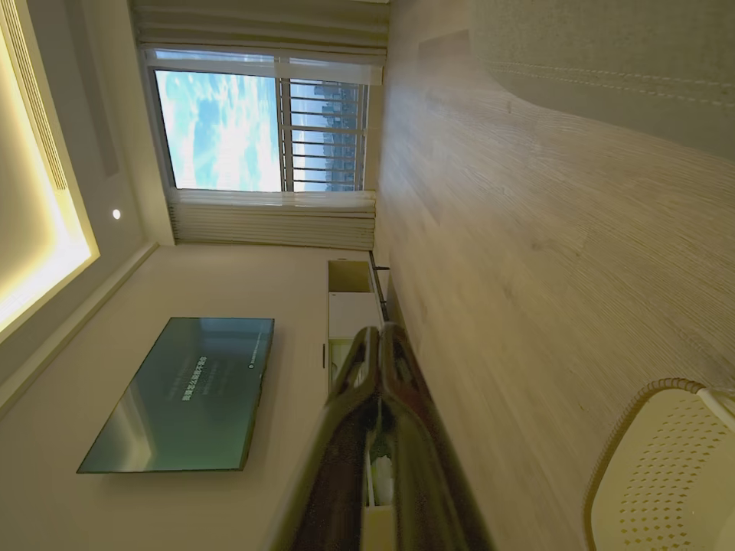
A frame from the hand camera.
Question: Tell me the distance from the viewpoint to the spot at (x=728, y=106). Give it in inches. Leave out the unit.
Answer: 7.0

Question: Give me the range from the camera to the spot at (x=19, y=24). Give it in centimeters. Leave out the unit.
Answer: 241.8

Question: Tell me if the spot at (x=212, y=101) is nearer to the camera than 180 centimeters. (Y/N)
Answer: N

